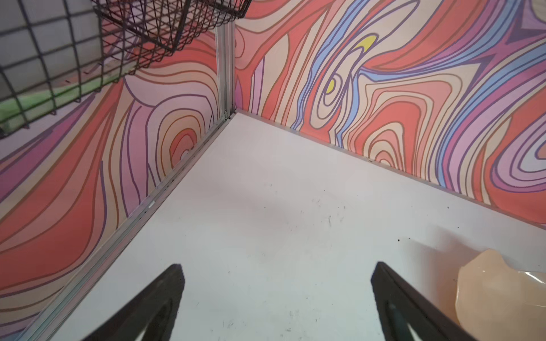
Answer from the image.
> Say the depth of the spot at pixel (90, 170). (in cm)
27.6
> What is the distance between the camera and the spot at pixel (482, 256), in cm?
32.7
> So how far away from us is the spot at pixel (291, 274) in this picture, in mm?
317
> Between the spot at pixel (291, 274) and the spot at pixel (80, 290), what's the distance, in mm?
306
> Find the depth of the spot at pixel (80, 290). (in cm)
27.1
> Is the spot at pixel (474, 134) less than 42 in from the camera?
Yes.
